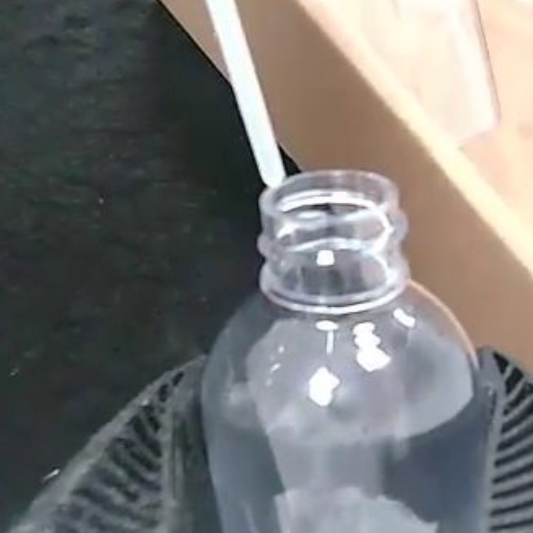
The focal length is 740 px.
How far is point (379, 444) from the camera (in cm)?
10.4
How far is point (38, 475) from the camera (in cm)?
16.9
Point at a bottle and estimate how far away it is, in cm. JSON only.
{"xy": [348, 405], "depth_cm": 10.3}
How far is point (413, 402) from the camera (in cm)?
10.6
